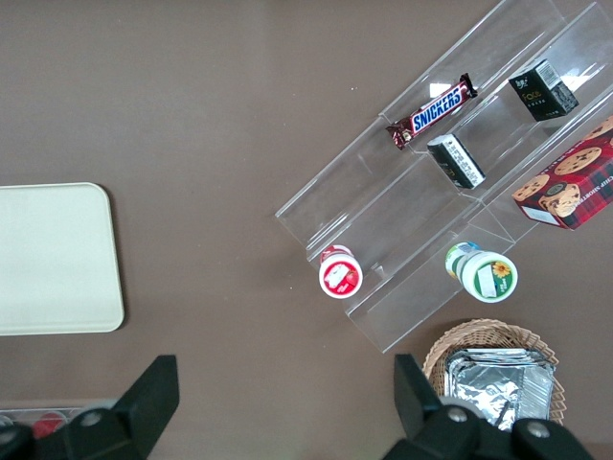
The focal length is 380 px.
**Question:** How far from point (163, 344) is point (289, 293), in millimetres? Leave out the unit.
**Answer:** 243

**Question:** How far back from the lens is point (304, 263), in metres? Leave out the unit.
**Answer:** 0.641

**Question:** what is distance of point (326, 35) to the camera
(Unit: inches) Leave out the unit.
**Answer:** 22.8

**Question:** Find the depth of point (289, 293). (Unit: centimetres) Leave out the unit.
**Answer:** 64.7

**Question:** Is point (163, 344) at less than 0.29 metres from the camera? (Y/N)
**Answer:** N

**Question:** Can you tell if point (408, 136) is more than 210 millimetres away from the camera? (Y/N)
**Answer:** Y

